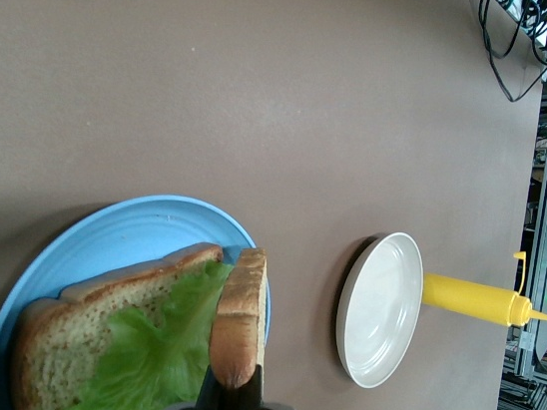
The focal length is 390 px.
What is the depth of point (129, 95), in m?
0.242
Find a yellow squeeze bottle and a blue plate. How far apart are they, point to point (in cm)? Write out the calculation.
Yellow squeeze bottle: pixel (495, 305), depth ~ 51.1 cm
Blue plate: pixel (142, 228), depth ~ 25.6 cm
Offset across the image ~ 40.4 cm
Depth offset = 51.1 - 25.6 = 25.5 cm
Distance = sqrt(offset across the image**2 + depth offset**2) = sqrt(40.4**2 + 25.5**2) = 47.8 cm
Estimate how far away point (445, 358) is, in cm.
75.9
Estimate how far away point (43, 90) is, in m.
0.209
